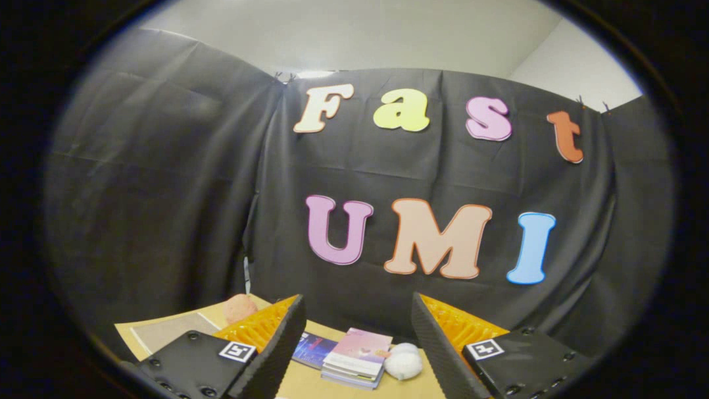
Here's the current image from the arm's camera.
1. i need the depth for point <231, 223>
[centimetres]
93.7cm
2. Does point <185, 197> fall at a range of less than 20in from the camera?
no
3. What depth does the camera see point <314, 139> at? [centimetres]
97.7cm
